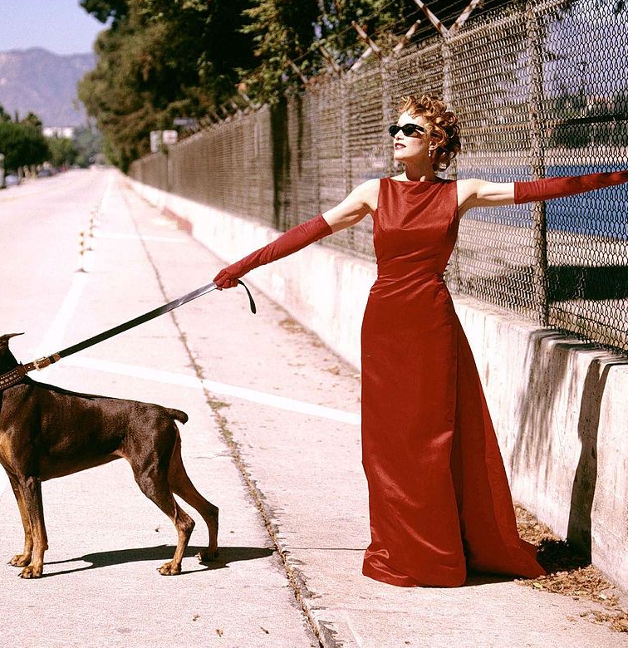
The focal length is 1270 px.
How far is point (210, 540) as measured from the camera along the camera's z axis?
565 cm

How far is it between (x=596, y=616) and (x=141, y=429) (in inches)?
79.2

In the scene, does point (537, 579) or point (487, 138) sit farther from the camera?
point (487, 138)

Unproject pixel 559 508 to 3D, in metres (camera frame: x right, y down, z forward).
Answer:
(1.16, 0.87, 6.03)

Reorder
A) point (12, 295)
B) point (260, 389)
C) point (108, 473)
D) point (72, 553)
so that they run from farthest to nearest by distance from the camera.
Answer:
point (12, 295) → point (260, 389) → point (108, 473) → point (72, 553)

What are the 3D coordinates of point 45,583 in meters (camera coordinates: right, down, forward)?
(-1.13, 1.09, 5.35)

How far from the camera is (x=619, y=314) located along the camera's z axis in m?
5.96

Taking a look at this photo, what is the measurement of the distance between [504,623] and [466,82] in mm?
4486

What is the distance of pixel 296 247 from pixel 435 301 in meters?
0.63

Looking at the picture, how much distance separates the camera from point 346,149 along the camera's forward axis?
12919 mm

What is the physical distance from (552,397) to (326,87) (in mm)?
8526

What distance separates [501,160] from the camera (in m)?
7.95

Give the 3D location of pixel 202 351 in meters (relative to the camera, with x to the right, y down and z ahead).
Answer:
(-1.10, 0.27, 12.51)

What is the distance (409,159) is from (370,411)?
1.07m

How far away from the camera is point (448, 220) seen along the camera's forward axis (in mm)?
5231

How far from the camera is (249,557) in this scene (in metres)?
5.79

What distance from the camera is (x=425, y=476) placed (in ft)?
17.3

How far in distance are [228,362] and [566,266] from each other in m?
5.57

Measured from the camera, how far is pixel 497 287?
805cm

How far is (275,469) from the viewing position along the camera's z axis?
7.64m

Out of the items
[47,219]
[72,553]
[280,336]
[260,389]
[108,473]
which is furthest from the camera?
[47,219]

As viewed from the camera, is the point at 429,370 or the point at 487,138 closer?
the point at 429,370

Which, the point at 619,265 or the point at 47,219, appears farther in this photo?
the point at 47,219
